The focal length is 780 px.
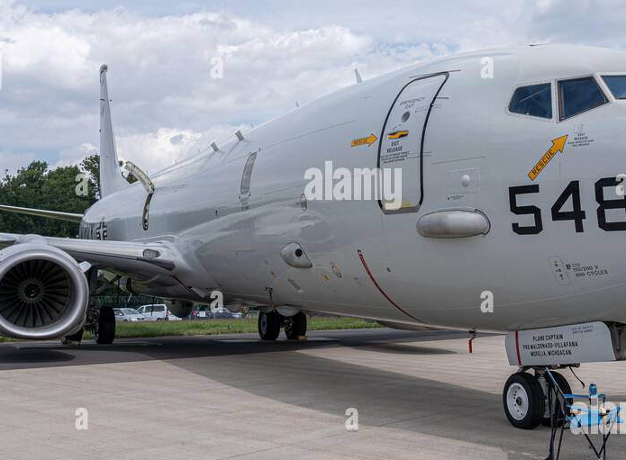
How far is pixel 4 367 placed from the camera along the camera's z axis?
1519cm

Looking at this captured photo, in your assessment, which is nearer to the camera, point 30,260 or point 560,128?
point 560,128

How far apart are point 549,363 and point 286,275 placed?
5.23 meters

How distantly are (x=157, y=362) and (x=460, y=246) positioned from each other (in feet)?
31.1

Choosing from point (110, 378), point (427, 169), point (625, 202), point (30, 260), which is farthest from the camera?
point (30, 260)

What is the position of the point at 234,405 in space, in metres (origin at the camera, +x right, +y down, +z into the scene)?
(-1.08, 2.43, 10.82)

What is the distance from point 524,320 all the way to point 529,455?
59.8 inches

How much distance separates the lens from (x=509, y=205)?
8.18 meters

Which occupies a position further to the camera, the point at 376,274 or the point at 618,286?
the point at 376,274

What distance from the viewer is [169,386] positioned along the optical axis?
12723mm

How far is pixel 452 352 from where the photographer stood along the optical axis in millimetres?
19741

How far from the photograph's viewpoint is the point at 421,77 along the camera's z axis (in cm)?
996

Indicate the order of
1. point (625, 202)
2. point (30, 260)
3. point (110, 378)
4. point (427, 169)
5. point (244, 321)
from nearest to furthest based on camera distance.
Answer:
point (625, 202)
point (427, 169)
point (110, 378)
point (30, 260)
point (244, 321)

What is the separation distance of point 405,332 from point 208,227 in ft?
44.2

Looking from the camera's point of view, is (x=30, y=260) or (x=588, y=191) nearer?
(x=588, y=191)

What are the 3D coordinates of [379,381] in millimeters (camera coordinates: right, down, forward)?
(1151, 2604, 13349)

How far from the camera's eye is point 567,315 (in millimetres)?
8085

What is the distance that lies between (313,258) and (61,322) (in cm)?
656

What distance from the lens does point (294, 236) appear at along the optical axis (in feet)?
38.5

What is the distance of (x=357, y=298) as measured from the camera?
10.9 meters

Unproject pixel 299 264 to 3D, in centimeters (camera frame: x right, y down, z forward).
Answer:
(-20, 52, 1177)

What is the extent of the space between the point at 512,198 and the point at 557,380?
2.12 meters

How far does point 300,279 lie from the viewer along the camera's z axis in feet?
39.9
